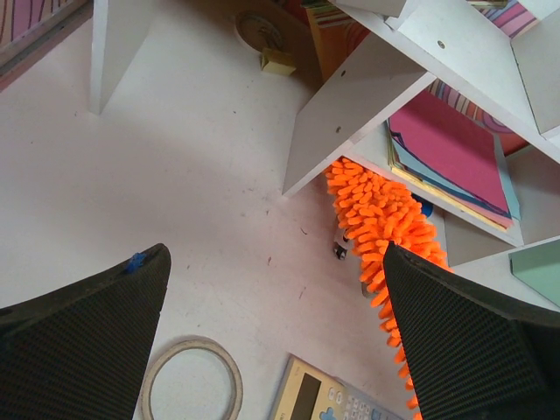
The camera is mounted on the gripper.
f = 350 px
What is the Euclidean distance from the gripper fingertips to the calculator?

roughly 0.269 m

